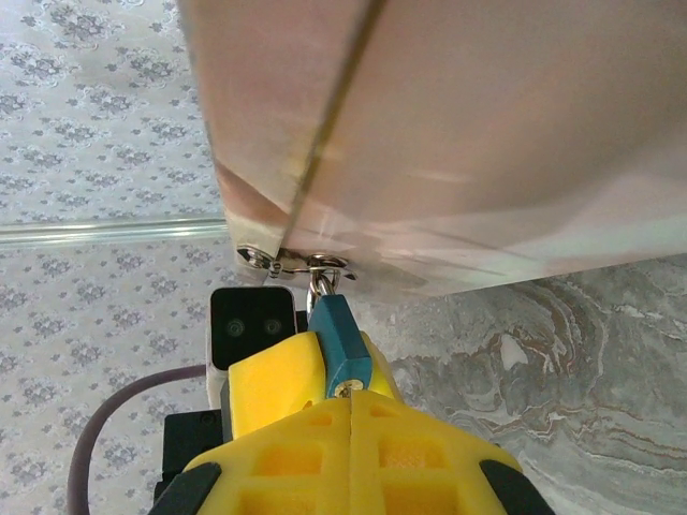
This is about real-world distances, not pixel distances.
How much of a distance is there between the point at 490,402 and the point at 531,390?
42mm

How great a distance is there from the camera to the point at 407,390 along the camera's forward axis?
364mm

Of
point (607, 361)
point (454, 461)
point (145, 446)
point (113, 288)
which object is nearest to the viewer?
point (454, 461)

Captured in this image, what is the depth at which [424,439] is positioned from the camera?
71 mm

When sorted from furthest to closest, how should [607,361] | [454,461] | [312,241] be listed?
[607,361] > [312,241] > [454,461]

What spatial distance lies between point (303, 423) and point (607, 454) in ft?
0.461

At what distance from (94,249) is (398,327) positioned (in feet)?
2.300

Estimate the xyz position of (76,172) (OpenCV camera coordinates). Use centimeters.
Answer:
(-44.3, -14.2, 68.6)

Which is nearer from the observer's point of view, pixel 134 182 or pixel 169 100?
pixel 169 100

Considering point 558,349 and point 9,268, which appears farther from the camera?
point 9,268

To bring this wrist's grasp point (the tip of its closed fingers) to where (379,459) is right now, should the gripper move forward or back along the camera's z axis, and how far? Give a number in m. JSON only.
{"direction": "back", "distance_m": 0.028}

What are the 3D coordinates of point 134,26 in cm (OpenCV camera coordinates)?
(-24.5, -27.0, 48.3)

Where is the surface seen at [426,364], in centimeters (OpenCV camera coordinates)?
(6.2, 8.1, 32.0)

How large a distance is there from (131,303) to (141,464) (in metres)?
0.282

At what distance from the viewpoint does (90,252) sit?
0.812m

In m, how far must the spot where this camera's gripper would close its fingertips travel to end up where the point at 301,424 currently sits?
0.019

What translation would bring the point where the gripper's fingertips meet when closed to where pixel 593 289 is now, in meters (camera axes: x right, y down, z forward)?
(0.093, -0.024, 0.064)

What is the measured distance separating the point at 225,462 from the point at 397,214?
0.051m

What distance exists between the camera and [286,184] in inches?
2.76

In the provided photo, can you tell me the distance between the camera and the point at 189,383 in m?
0.739

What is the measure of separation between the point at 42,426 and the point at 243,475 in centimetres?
81.3

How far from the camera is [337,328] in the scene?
4.39 inches

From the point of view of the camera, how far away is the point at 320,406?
0.085 m

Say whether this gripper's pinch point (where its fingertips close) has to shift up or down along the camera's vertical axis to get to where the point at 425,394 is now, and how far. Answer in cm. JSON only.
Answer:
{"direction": "down", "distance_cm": 7.1}

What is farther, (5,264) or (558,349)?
(5,264)

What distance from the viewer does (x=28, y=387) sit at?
69.5cm

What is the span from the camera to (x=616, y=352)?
0.150 meters
